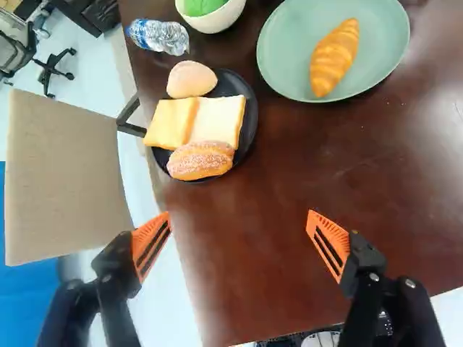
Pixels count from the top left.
Q: If you tore the picture into two strips with a vertical tear separating the croissant from the sugared bun, which strip would the croissant be on, the left or right strip?
A: right
Q: Would shoving the croissant leftward bring it closer to the middle of the picture?
A: yes
